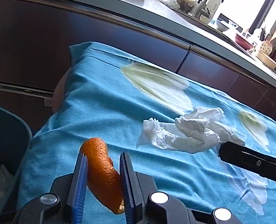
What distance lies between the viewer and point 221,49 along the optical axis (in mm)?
769

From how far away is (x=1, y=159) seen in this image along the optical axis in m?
0.289

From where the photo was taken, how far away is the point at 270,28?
1.467m

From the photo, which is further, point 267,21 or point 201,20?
point 267,21

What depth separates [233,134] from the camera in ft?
0.620

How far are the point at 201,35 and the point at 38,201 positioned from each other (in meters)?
0.751

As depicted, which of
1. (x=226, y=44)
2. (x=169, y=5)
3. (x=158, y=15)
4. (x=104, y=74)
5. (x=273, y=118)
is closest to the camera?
(x=104, y=74)

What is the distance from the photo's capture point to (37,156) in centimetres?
19.3

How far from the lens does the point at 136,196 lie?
8.5 cm

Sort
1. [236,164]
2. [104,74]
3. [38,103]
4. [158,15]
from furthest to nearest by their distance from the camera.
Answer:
[38,103] > [158,15] > [104,74] > [236,164]

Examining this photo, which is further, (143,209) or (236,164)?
(236,164)

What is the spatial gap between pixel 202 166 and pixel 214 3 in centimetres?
119.5

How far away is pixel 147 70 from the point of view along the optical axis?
1.420 ft

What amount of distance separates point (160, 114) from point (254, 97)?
3.254ft

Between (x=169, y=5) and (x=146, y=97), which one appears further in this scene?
(x=169, y=5)

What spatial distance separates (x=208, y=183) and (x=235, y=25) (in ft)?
4.847

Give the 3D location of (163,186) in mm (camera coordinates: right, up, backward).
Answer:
(31, -86, -232)

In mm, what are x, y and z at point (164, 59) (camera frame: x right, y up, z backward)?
(97, 184, -722)

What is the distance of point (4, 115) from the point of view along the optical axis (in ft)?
0.840

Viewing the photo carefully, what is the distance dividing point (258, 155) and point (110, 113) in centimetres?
19.2

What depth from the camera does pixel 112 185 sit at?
114mm

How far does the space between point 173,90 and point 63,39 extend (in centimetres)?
36.3

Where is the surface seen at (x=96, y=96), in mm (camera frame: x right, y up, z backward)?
(-57, 22, -287)
